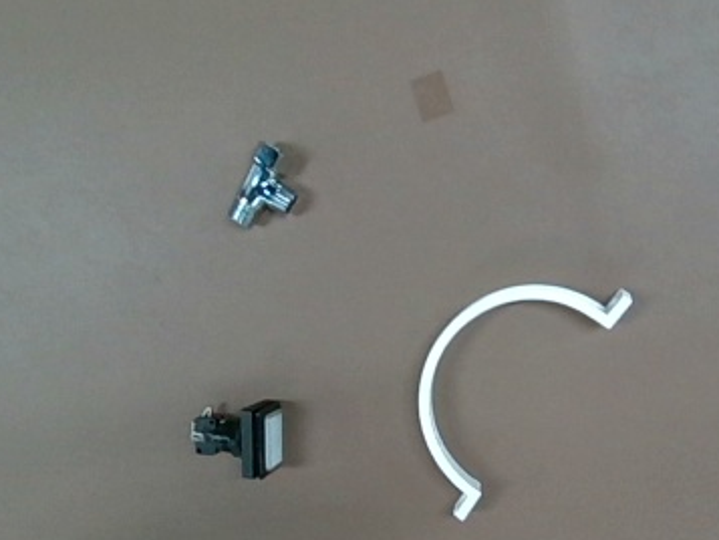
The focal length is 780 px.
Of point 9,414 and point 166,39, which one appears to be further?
point 9,414

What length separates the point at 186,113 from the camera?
0.571 metres

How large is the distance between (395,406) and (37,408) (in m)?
0.266

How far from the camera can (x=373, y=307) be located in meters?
0.557

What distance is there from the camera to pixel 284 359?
0.570 metres

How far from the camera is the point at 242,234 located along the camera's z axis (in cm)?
57.0

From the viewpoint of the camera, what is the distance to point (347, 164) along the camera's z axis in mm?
554

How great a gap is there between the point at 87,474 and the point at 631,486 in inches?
15.81

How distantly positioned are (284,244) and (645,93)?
270 mm

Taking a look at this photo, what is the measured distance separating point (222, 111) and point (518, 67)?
0.206 meters

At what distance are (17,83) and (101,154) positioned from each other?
7.6cm

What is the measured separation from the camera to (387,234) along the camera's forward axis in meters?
0.553

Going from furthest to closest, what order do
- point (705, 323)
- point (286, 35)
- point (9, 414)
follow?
point (9, 414), point (286, 35), point (705, 323)

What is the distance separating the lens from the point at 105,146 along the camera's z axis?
58.2 centimetres

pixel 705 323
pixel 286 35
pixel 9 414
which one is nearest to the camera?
pixel 705 323

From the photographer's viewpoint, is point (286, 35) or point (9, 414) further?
point (9, 414)

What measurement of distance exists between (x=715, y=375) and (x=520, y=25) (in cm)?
27.8

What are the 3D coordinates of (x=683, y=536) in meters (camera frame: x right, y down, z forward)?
(0.235, 0.194, 0.530)

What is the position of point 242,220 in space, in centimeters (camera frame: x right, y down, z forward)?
(-7.8, -3.3, 55.5)

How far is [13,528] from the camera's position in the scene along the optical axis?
2.013ft

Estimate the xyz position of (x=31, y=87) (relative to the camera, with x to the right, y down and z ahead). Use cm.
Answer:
(-22.6, -12.6, 58.8)

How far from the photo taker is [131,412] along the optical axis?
1.942 ft
